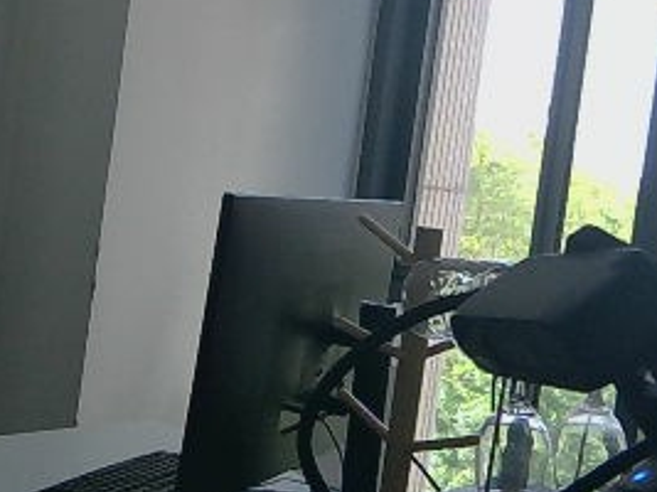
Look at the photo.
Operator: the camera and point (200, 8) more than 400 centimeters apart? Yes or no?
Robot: no
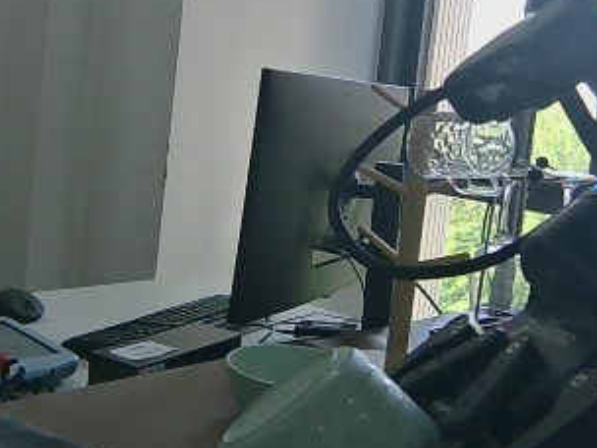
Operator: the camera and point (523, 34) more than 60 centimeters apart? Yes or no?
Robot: no
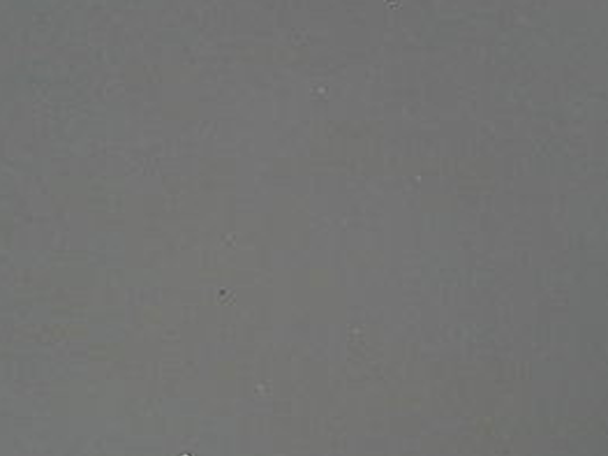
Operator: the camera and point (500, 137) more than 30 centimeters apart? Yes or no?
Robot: yes
